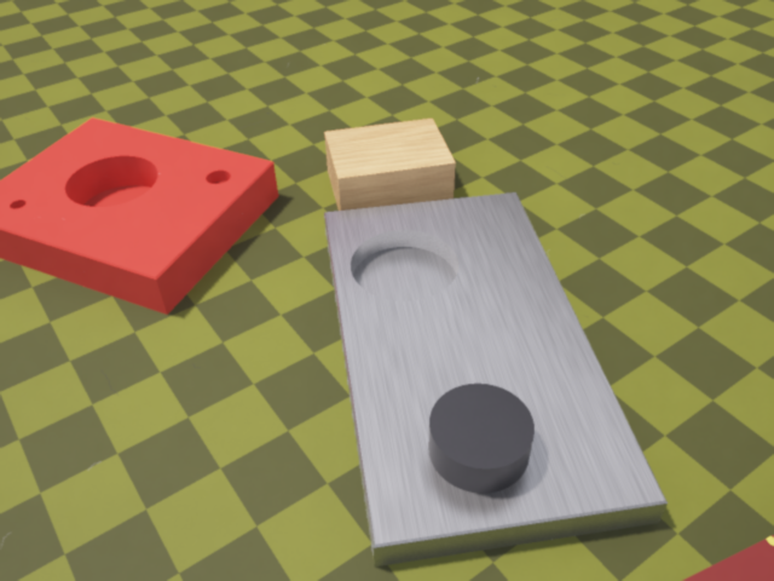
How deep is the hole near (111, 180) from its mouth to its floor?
Approx. 1.3 centimeters
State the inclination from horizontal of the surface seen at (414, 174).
Approx. 89 deg
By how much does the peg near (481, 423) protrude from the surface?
Approx. 1.0 centimeters
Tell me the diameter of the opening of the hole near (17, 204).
Approx. 0.5 centimeters
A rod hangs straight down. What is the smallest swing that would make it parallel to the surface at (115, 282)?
Approx. 0 deg
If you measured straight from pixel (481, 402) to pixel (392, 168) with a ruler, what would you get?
Approx. 10.7 centimeters
